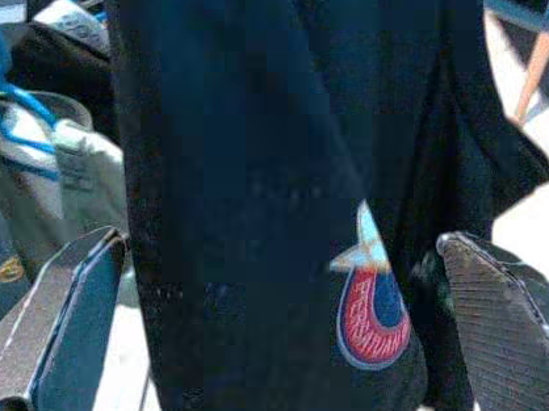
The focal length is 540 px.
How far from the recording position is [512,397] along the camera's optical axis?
86mm

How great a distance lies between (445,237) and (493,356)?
0.031 metres

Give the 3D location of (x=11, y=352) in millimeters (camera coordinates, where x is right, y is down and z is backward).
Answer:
(-36, 20, -72)

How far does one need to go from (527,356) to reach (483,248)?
1.07 inches

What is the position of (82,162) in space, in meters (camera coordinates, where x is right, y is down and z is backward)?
(-0.126, -0.028, -0.345)

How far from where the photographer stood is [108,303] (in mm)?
98

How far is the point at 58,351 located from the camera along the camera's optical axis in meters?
0.074

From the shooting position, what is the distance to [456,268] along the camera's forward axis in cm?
11.4

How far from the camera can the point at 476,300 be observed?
0.103 meters

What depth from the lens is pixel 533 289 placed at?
8.8 cm

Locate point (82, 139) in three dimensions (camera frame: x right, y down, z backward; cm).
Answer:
(-12.5, -4.3, -34.2)

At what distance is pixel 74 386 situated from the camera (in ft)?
0.262

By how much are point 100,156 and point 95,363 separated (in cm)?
27.3

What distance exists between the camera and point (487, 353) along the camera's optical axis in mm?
96

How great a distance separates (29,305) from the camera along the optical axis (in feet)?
0.264
